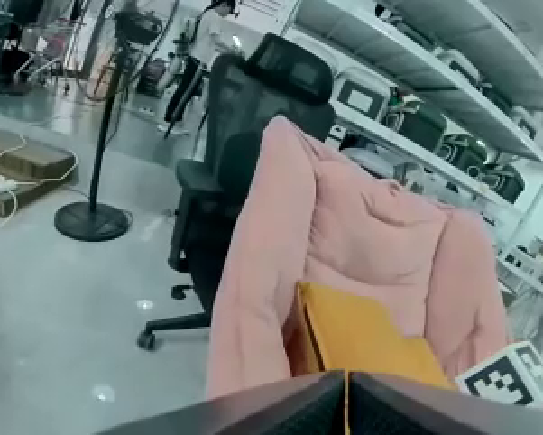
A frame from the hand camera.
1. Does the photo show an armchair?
Yes
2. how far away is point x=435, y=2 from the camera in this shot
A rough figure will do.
I'd estimate 1.1 m.
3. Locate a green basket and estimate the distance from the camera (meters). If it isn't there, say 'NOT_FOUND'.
NOT_FOUND
